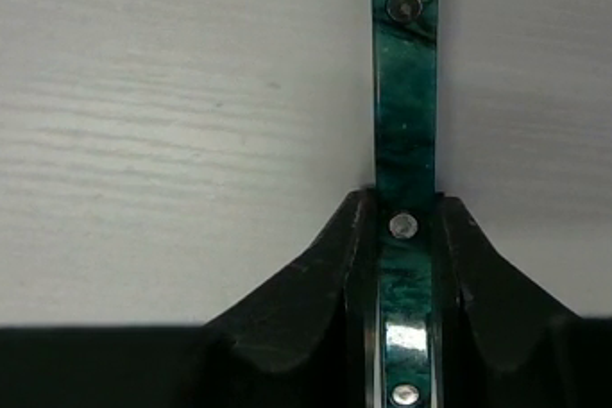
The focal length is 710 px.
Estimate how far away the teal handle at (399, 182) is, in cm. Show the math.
Physical size ≈ 1.1 cm
Endpoints: (376, 182), (433, 182)
Size in the image = 433 − 376 = 57 px
Depth = focal length × physical size ÷ size in the image = 710 × 1.1 ÷ 57 = 13.7 cm
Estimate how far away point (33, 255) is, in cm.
15.3
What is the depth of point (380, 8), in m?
0.129
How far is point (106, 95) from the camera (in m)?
0.139
